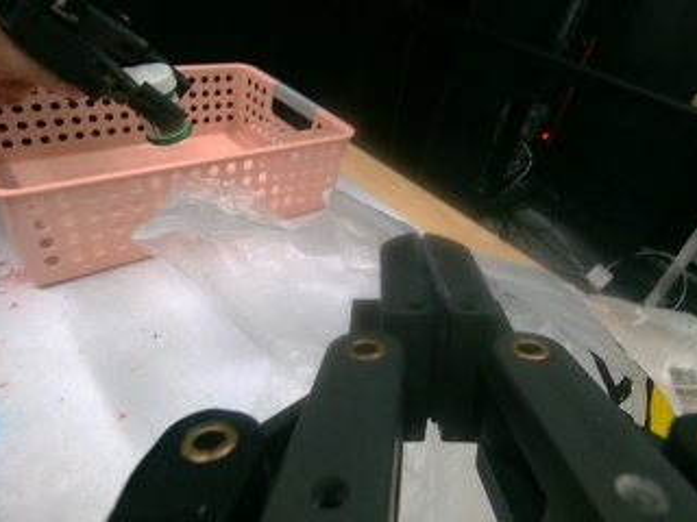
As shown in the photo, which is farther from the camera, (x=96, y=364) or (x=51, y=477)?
(x=96, y=364)

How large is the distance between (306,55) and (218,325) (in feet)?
4.297

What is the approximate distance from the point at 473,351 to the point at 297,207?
0.398 m

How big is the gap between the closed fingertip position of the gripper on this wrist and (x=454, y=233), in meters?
0.426

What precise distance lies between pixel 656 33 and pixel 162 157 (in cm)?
171.0

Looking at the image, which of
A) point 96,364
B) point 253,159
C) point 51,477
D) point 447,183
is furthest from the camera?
point 447,183

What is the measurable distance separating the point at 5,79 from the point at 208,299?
0.210 meters

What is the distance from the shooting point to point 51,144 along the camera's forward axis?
1.577 feet

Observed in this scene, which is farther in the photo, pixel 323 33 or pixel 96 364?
pixel 323 33

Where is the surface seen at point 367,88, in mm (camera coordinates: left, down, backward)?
(-61, -552, -1506)

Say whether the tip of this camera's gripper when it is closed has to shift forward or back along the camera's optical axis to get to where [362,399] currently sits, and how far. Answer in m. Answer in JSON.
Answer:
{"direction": "back", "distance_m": 0.050}

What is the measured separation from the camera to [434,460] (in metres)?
0.280

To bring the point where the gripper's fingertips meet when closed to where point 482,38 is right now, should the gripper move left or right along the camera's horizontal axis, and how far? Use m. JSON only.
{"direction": "right", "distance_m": 0.305}

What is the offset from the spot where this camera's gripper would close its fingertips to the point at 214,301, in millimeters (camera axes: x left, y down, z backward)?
(117, 24, -254)

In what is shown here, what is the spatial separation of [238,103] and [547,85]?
155.3 cm

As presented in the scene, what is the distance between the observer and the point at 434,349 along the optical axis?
82mm

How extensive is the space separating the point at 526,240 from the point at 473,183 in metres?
0.335

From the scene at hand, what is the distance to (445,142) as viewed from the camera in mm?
1437

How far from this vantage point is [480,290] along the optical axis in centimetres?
8.5

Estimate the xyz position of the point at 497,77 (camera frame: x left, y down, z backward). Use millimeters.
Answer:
(-446, -549, -1379)

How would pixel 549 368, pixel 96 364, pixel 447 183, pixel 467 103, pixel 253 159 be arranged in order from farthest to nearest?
pixel 447 183, pixel 467 103, pixel 253 159, pixel 96 364, pixel 549 368

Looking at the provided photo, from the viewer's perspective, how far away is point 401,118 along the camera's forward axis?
56.95 inches

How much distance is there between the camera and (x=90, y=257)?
35.6cm

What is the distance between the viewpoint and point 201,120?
1.851ft

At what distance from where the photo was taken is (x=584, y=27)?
5.582 ft

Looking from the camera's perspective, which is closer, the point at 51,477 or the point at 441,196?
the point at 51,477

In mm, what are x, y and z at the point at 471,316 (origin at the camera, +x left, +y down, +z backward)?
(-20, 9, -77)
